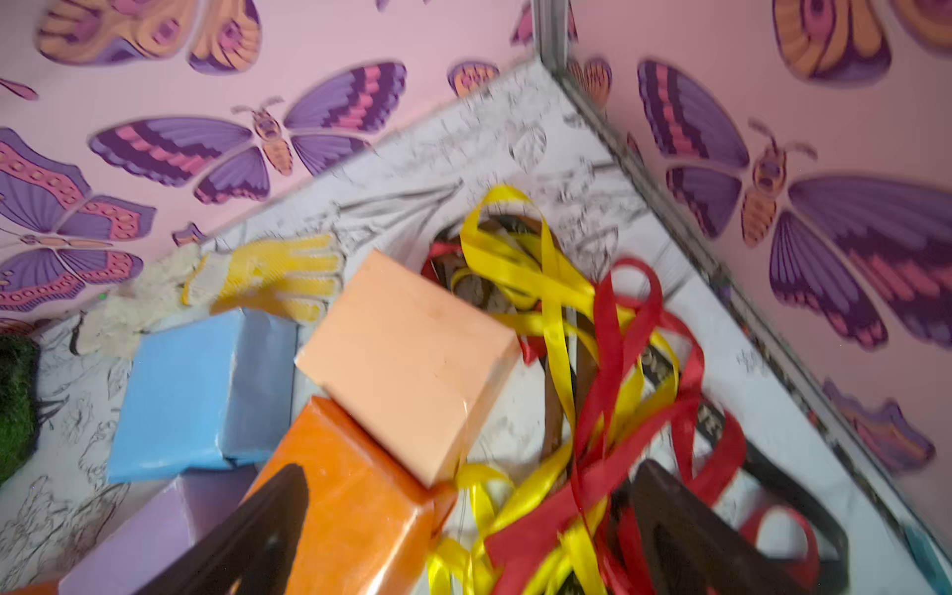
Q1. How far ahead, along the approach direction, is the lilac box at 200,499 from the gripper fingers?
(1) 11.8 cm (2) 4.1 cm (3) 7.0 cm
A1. 1

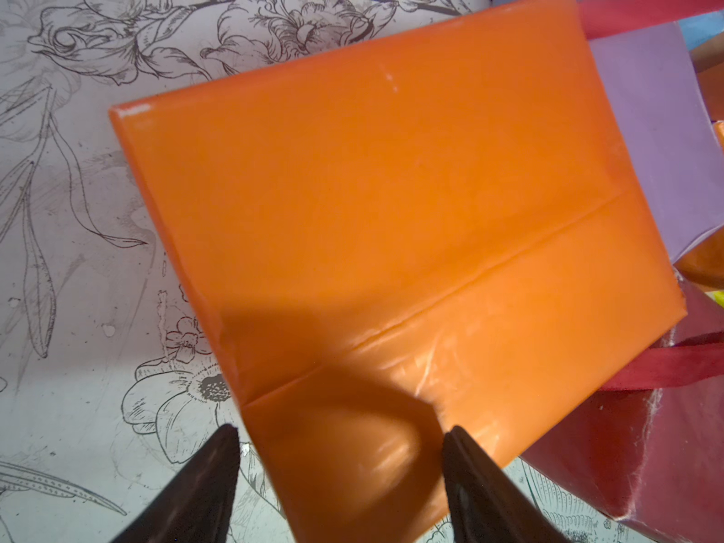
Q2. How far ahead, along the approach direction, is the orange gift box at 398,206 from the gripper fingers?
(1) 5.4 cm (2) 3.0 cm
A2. 2

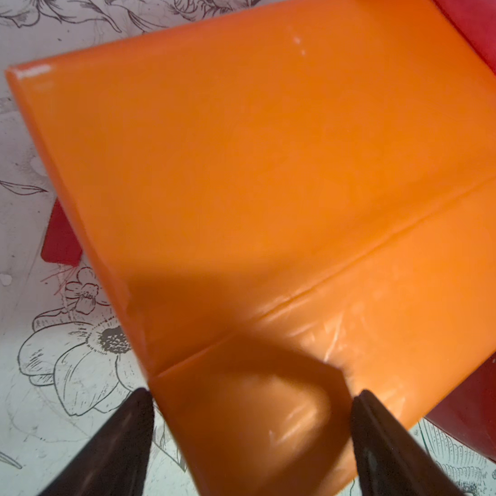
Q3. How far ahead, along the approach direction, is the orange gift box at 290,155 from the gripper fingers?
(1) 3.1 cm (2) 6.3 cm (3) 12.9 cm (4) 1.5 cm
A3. 1

